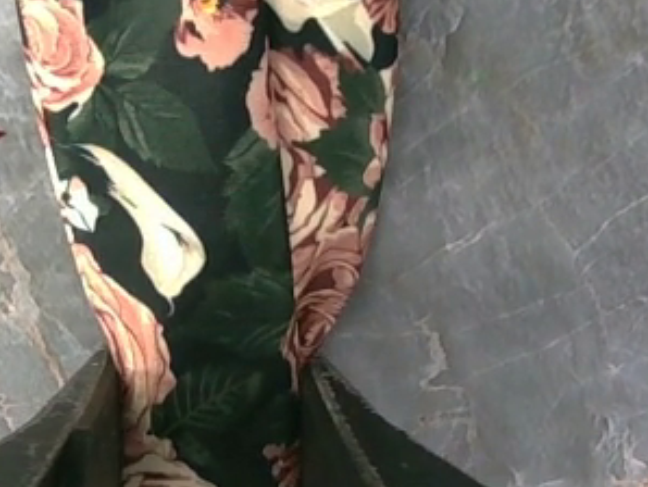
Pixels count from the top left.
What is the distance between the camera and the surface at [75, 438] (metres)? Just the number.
0.101
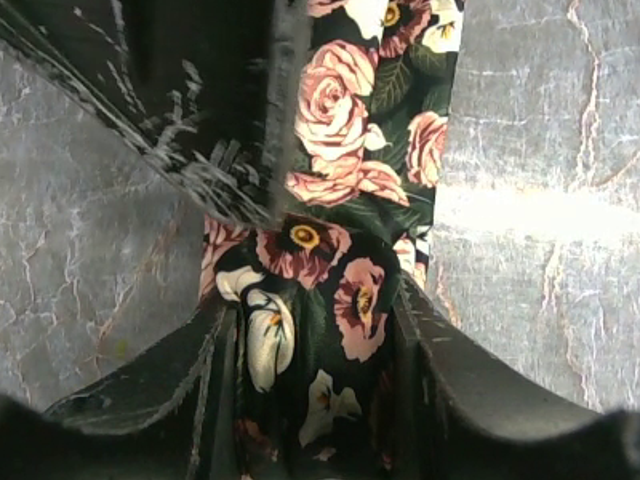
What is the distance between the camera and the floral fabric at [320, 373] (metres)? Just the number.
0.124
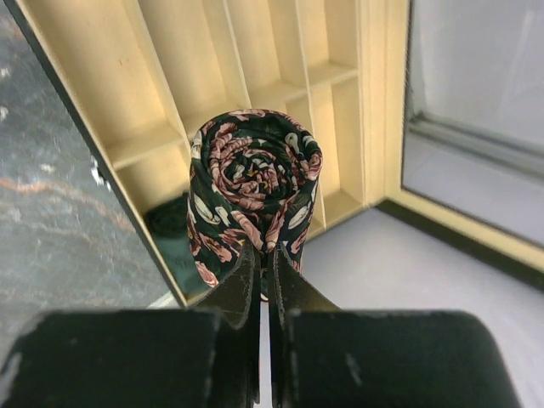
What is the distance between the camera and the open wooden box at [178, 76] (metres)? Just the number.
0.276
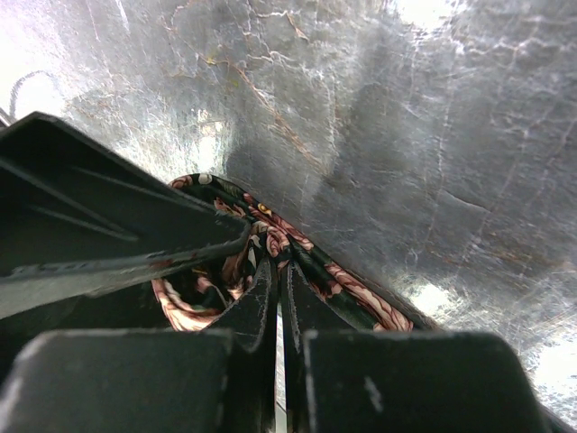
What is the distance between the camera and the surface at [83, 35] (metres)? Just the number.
0.176
